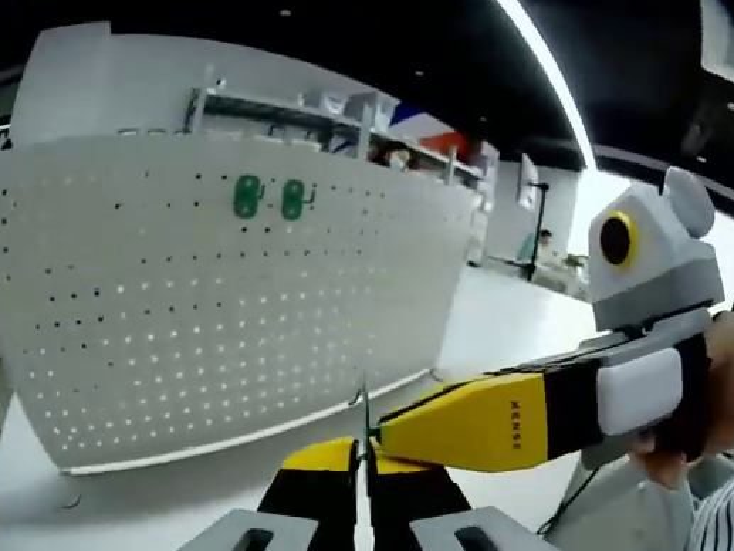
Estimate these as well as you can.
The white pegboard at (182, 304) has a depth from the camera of 26 cm.
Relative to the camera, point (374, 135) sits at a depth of 279 cm.
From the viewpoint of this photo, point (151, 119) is 177 cm away.
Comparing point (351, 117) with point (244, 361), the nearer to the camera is point (244, 361).
